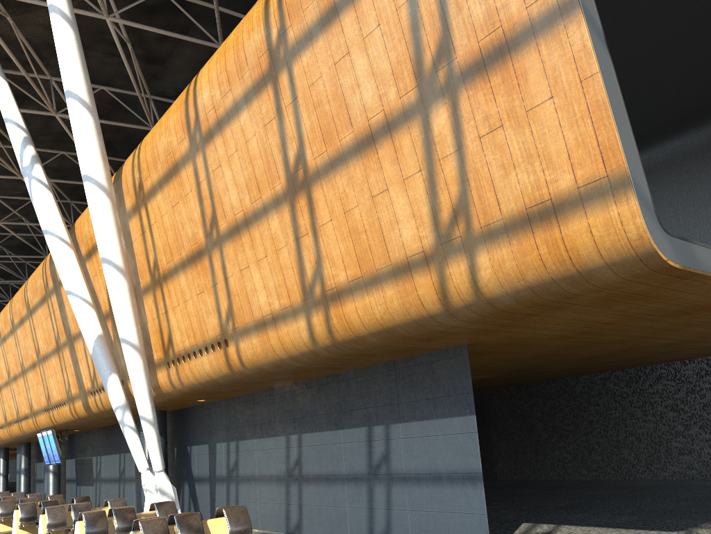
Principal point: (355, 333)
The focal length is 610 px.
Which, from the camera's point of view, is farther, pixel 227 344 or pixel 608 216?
pixel 227 344

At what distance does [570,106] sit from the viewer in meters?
5.48

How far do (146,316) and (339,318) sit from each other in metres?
6.62

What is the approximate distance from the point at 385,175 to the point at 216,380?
621 cm

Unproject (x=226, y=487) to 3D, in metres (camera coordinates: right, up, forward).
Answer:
(-3.12, -3.71, 14.83)

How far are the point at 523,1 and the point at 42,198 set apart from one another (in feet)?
44.6

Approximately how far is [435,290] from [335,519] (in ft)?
19.6

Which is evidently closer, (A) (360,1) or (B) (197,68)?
(A) (360,1)

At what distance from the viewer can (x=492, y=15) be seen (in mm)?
5870

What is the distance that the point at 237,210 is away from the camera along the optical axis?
987 centimetres

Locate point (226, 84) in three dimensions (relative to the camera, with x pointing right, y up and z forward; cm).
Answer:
(-198, 382, 940)

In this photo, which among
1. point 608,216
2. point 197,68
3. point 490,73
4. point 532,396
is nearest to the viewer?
point 608,216

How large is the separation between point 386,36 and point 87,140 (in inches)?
317

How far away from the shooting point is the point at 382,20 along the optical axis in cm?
688

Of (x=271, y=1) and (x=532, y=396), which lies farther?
(x=532, y=396)

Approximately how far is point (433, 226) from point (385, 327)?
1643mm

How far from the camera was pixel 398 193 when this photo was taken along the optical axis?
7.23 meters

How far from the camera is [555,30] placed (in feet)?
17.9

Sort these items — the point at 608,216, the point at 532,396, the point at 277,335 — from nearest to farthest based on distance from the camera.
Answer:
the point at 608,216
the point at 277,335
the point at 532,396

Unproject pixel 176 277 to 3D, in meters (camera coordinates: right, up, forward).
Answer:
(-3.50, 1.10, 11.97)

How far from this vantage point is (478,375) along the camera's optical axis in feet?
47.1

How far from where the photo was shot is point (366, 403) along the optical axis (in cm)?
1083

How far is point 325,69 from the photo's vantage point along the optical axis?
7.72 meters
